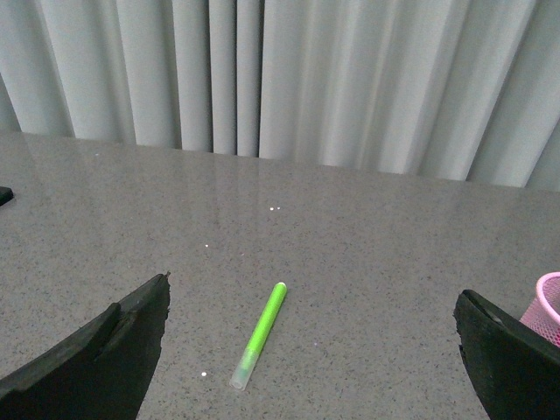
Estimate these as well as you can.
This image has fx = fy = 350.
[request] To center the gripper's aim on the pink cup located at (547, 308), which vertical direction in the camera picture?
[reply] Down.
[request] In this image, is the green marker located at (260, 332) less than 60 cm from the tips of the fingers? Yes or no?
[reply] Yes.
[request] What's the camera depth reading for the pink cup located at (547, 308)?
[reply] 29.7 cm.
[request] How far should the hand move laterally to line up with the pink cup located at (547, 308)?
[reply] 22.1 cm to the right.
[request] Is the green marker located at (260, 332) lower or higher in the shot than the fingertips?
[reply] Lower.
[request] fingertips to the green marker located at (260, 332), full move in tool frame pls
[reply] 2.8 cm to the left / 21.0 cm down / 16.9 cm forward.
